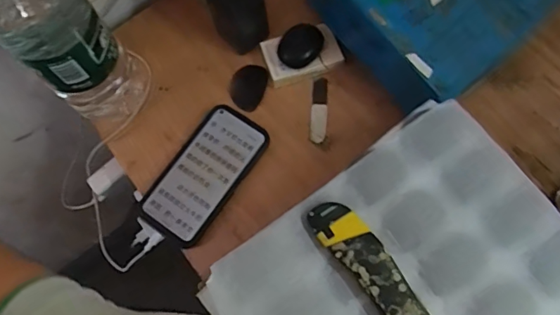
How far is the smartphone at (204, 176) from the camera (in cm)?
55.2
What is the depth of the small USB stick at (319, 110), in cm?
57.7
